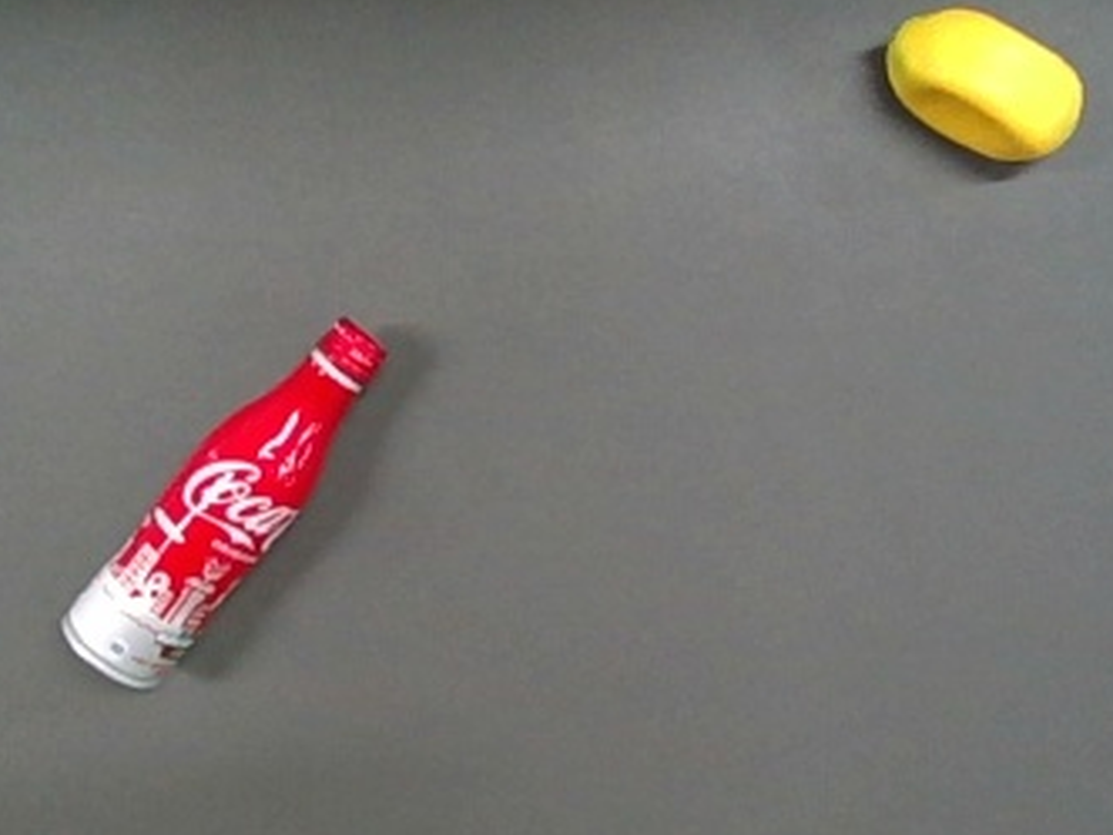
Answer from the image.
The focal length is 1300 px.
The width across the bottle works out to 5.0 cm.
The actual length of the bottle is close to 18.5 cm.
